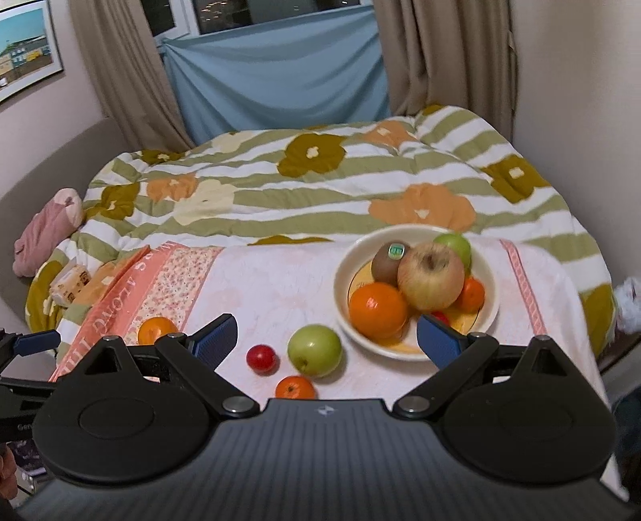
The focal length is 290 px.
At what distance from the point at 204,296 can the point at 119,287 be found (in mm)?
174

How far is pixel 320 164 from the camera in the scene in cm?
96.6

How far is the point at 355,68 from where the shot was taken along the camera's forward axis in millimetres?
1307

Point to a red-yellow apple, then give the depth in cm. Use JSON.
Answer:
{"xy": [431, 277], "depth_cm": 27.8}

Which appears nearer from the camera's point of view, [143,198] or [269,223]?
[269,223]

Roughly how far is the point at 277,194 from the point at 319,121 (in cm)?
78.0

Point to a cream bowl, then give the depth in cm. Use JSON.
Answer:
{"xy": [491, 297], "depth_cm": 29.6}

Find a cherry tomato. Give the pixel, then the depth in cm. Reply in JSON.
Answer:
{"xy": [261, 358], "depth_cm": 29.9}

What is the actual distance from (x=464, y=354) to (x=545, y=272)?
0.36 meters

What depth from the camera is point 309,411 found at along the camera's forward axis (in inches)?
2.17

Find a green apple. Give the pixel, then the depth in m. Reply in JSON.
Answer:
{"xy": [315, 350], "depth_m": 0.274}

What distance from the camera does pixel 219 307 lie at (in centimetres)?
39.1

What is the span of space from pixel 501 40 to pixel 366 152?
2.957 ft

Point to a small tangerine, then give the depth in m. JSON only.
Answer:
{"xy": [295, 388], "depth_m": 0.261}

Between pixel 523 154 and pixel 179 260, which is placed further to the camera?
pixel 523 154

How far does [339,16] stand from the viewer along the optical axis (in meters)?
1.12

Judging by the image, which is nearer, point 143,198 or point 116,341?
point 116,341

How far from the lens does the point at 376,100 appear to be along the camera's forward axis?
1.41 meters

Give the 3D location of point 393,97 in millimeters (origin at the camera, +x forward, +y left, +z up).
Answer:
(1244, -324, 696)

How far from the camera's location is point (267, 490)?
0.03 metres

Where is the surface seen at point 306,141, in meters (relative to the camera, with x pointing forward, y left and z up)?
(1.071, 0.064, 0.394)

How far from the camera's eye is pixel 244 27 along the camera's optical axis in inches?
46.00
